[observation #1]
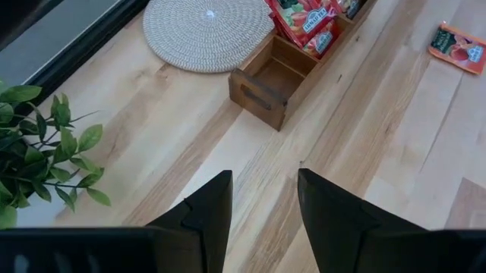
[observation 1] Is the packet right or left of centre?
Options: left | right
right
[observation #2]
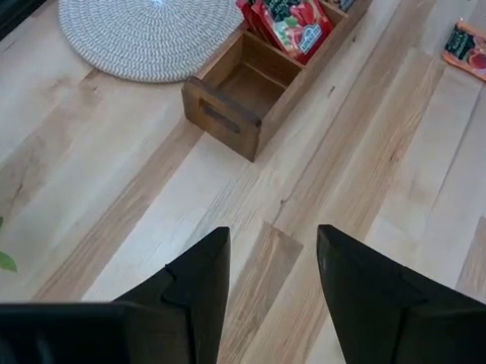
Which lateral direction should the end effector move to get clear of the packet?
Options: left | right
left
